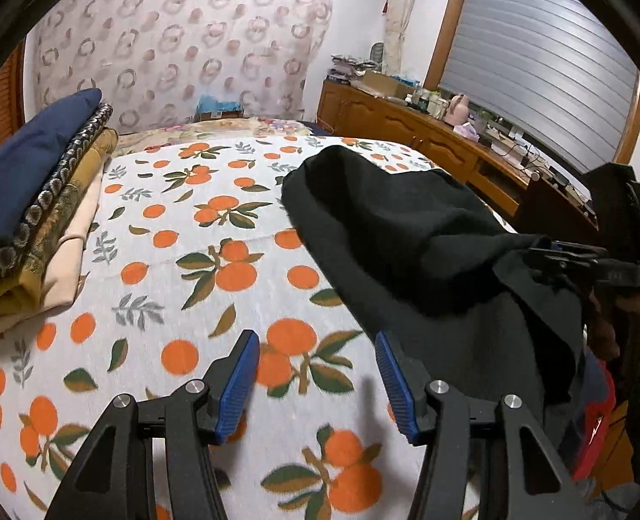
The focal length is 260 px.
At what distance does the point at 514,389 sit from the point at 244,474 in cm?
16.7

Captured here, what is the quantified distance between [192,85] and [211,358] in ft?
6.78

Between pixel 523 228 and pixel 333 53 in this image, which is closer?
pixel 523 228

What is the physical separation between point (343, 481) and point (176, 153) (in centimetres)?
37.3

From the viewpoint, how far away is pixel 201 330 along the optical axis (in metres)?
0.14

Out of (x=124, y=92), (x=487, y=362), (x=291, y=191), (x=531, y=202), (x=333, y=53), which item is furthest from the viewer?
(x=333, y=53)

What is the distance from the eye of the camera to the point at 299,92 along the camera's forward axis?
1856 millimetres

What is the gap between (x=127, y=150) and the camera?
83.6cm

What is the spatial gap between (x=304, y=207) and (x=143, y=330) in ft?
0.55

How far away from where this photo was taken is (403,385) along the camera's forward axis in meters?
0.08

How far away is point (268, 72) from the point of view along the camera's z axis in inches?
64.31

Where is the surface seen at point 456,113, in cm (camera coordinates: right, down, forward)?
(86.4, -94.0, 132.3)

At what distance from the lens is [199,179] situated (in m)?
0.25

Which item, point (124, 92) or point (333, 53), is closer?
point (124, 92)

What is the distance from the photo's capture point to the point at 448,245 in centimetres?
17.5

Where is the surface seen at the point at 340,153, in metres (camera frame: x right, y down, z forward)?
(0.018, -0.097, 0.227)

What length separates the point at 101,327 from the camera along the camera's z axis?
0.12 meters

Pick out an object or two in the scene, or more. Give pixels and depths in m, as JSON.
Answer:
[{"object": "wooden cabinet", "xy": [430, 131], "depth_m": 1.295}, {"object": "bedspread", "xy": [187, 259], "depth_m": 0.174}]
